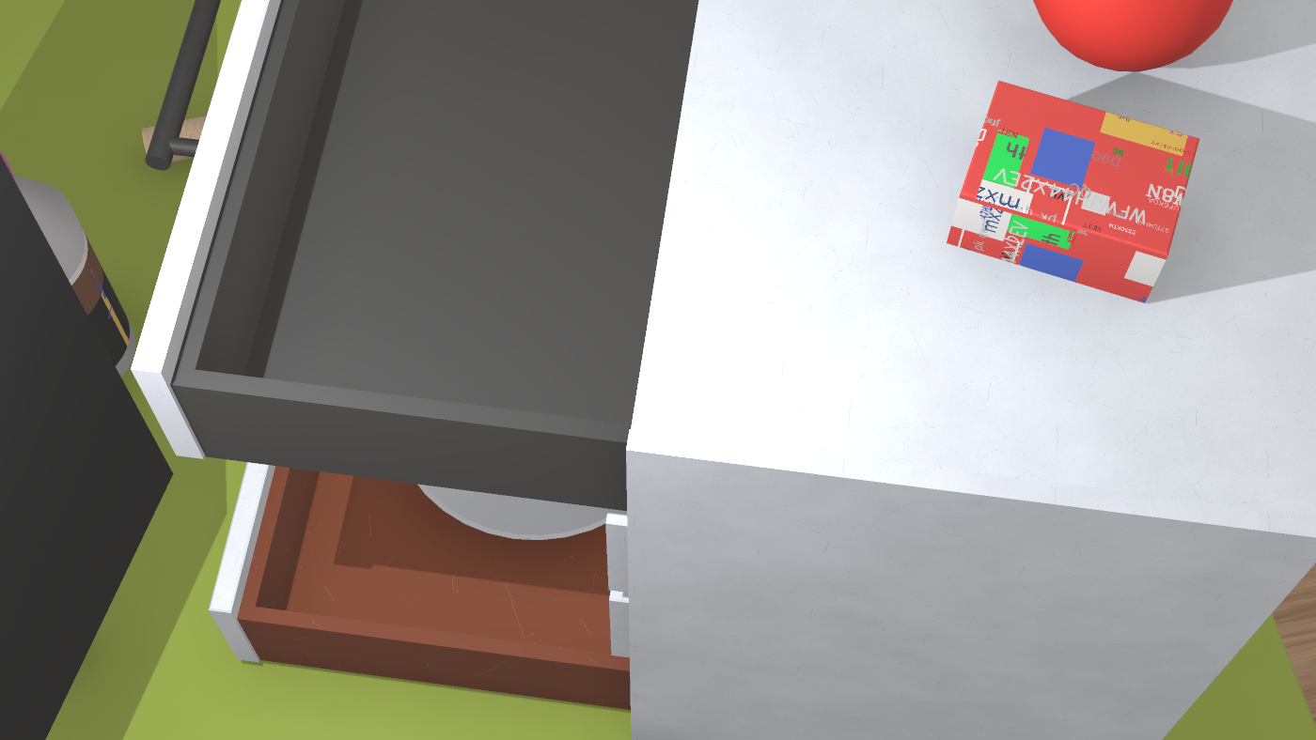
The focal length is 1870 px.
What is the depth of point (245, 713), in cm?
104.6
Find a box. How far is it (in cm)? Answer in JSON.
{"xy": [1073, 192], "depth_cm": 70.9}
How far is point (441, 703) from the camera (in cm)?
104.9
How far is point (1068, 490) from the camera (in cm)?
69.2
